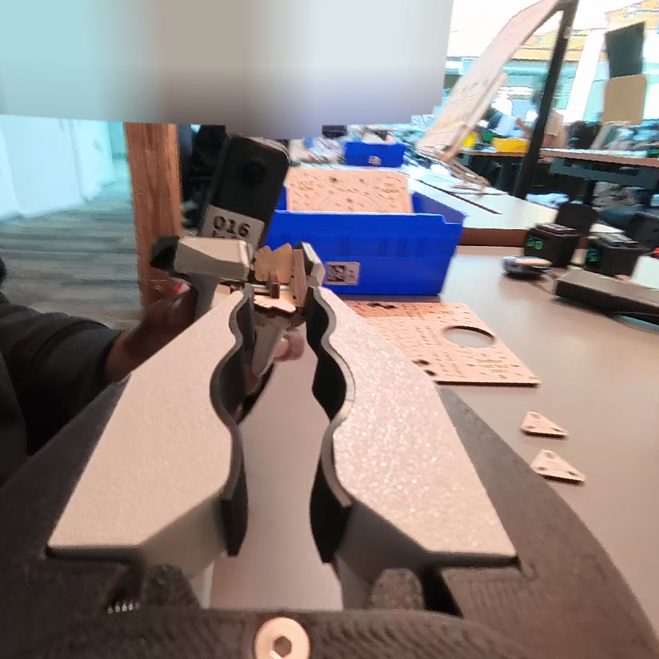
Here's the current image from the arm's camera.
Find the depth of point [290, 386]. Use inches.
14.7 inches

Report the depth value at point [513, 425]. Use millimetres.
349 millimetres

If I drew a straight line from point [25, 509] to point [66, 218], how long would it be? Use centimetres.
481.4 centimetres

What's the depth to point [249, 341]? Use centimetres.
13.0 centimetres

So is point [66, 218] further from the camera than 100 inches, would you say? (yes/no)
yes

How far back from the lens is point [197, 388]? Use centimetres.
8.9 centimetres

